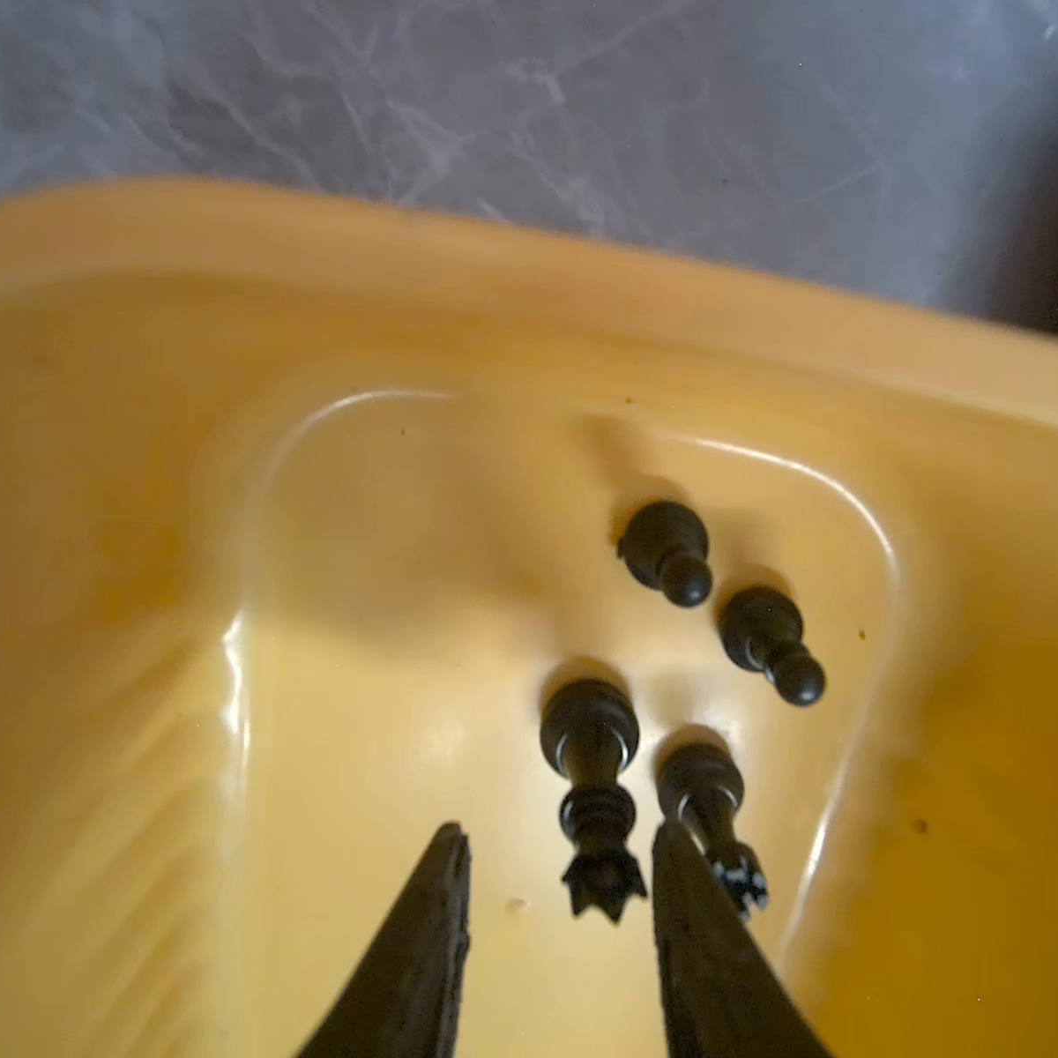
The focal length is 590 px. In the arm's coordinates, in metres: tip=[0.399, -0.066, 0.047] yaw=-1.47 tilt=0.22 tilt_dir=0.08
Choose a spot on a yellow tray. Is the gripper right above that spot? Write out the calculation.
Yellow tray: pixel (11, 384)
Going straight down, the gripper lands at: (556, 862)
Error right in the picture ≈ -0.050 m
Error up in the picture ≈ 0.070 m
Picture right, in the arm's axes = (cos(yaw), sin(yaw)) = (cos(-1.47), sin(-1.47)) = (0.101, -0.995)
Picture up, in the arm's axes = (-sin(yaw), cos(yaw)) = (0.995, 0.101)
Move = error right × picture right + error up × picture up = -0.050 × (0.101, -0.995) + 0.070 × (0.995, 0.101) = (0.065, 0.057) m
Goal = tip + move = (0.399, -0.066) + (0.065, 0.057) = (0.464, -0.009) m
Length of the move = √(0.065² + 0.057²) = 0.086 m
Lined up (within 0.02 m)? 0.086 ≥ 0.02, so no
